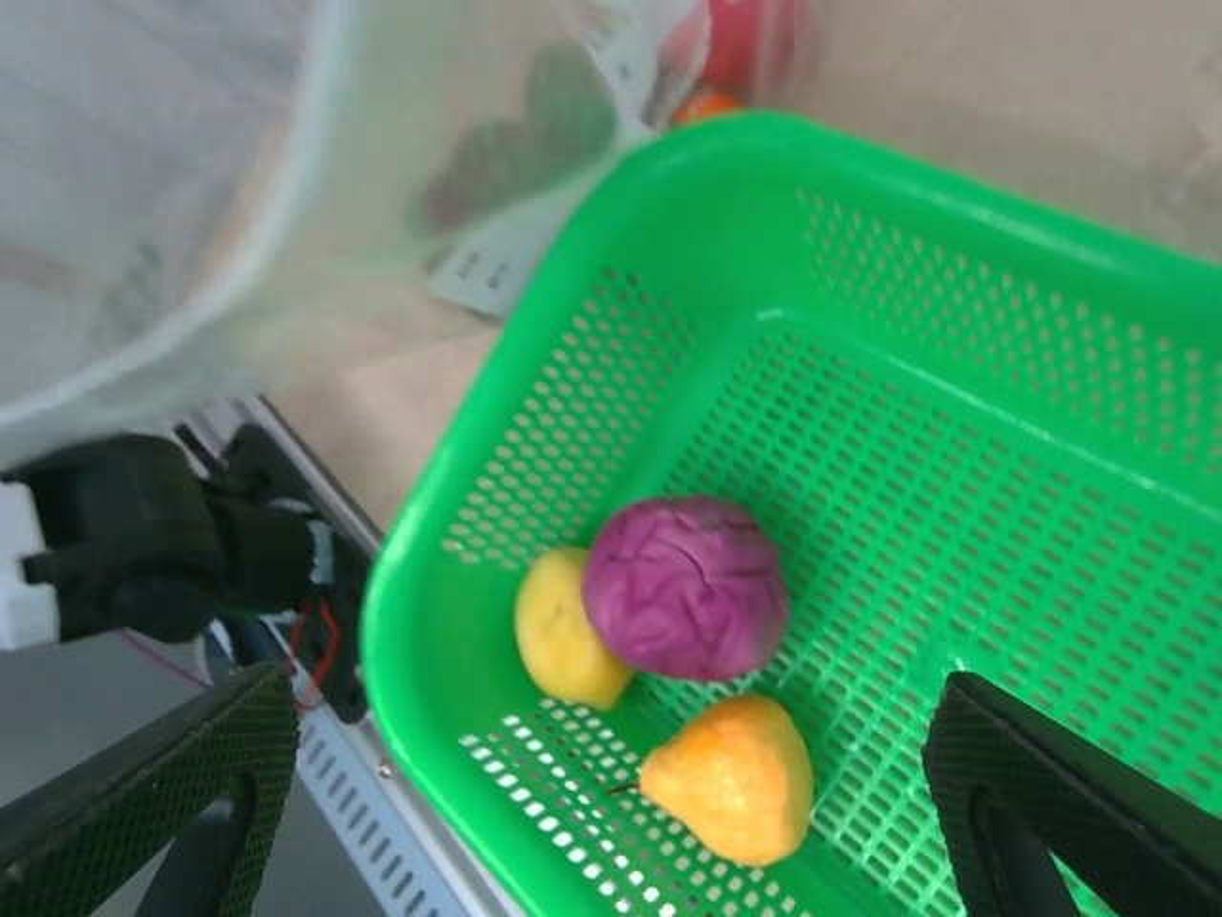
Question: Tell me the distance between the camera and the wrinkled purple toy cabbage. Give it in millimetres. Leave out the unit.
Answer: 260

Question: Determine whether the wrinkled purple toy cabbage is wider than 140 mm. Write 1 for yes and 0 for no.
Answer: 0

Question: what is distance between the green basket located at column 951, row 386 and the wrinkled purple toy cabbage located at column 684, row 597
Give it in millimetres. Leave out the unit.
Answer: 137

